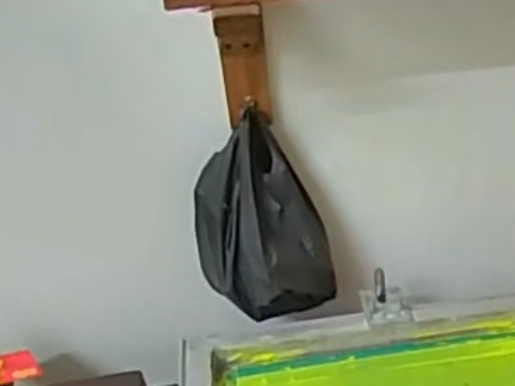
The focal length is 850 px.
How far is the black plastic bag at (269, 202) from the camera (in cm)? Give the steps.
Endpoints: (242, 112), (335, 297)
True size ~ 23.9 cm
Size in the image = sqrt((335 - 242)**2 + (297 - 112)**2) = 207 px
Depth = focal length * true size / size in the image = 850 * 23.9 / 207 = 98.1 cm
